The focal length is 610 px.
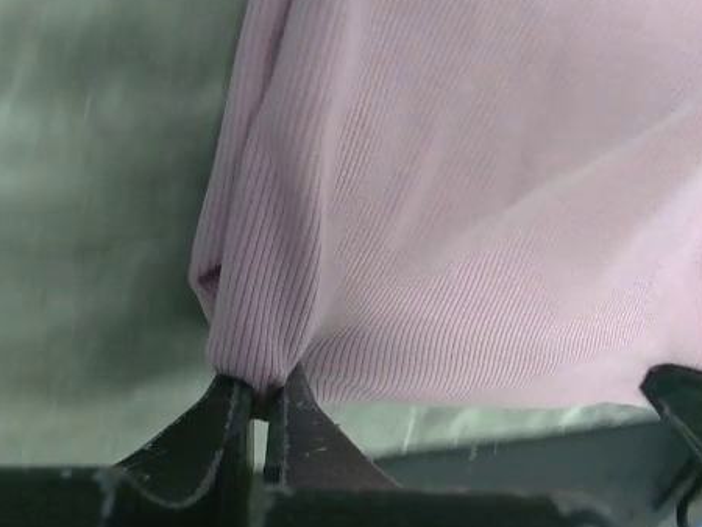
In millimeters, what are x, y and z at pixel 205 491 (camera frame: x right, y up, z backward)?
(-16, -25, -65)

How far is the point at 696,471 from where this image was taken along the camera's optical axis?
0.384 metres

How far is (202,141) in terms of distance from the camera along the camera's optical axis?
121 mm

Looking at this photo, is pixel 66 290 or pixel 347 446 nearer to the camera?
pixel 347 446

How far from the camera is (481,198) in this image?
15.8 cm

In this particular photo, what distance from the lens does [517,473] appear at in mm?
279

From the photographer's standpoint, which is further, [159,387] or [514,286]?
[514,286]

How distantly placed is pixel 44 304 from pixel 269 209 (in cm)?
5.2

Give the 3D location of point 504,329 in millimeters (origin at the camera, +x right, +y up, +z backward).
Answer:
(44, -19, -179)

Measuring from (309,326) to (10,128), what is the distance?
0.071 m

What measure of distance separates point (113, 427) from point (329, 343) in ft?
0.201

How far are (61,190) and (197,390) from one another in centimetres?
6.9

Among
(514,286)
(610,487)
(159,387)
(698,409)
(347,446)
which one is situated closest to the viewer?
(347,446)

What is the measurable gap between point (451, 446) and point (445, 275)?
0.105 meters

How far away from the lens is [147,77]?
0.109 meters

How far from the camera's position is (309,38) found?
11.4cm

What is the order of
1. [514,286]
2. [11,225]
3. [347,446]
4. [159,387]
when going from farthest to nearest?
1. [514,286]
2. [159,387]
3. [11,225]
4. [347,446]

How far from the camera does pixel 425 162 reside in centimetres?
14.4

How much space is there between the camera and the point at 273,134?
0.393ft

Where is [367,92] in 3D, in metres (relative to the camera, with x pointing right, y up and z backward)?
(0.003, 0.036, -0.130)

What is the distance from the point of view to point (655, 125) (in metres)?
0.172
